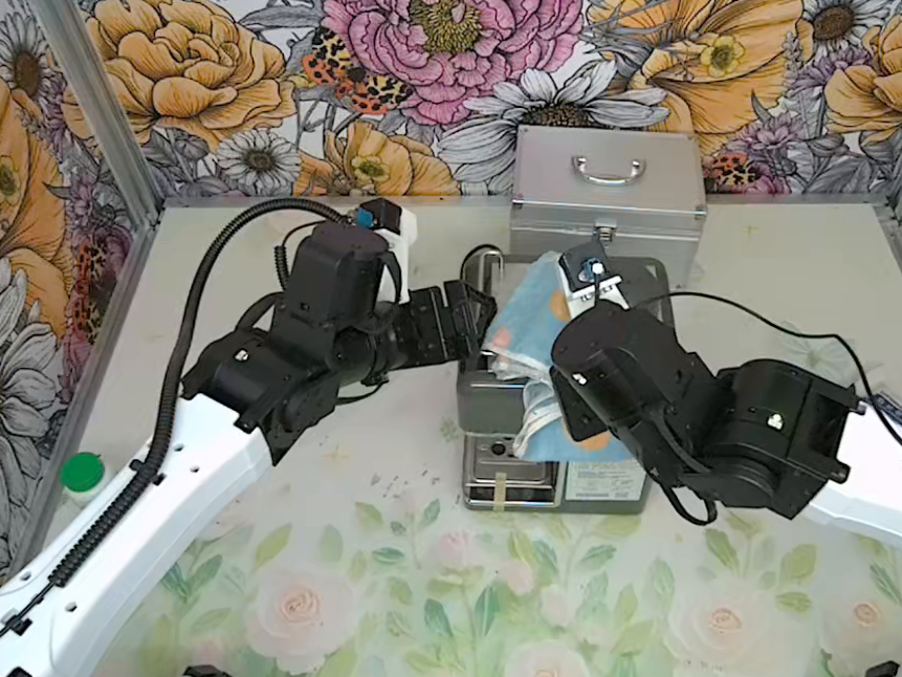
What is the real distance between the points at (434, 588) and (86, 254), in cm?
66.8
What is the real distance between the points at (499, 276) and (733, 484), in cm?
38.8
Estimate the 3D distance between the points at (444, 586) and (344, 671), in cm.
13.0
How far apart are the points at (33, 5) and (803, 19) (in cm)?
96.4
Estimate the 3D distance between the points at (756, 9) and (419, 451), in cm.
70.5
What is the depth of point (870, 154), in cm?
122.1
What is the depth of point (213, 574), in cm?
87.7
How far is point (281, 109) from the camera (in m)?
1.142
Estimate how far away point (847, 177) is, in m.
1.263
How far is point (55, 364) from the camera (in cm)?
102.3
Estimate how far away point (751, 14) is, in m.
1.030
